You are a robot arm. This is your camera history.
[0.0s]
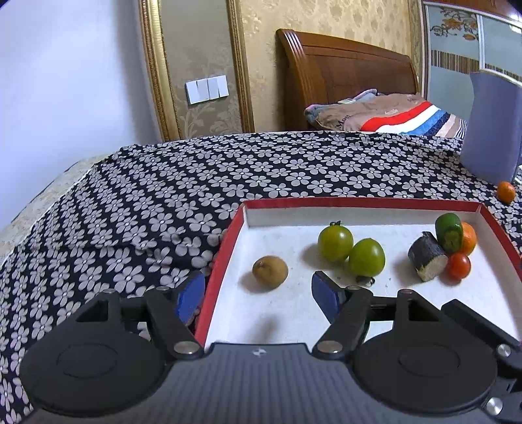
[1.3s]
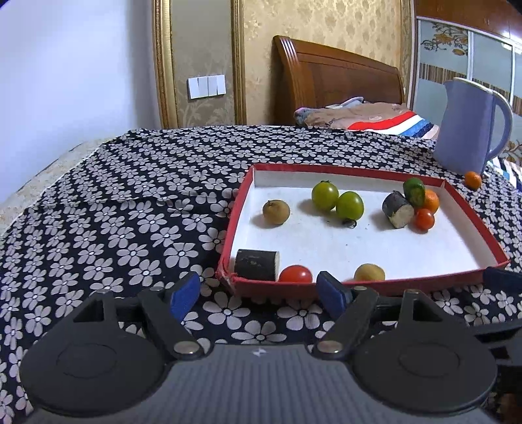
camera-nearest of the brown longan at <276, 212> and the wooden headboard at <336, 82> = the brown longan
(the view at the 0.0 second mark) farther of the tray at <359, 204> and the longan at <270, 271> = the tray
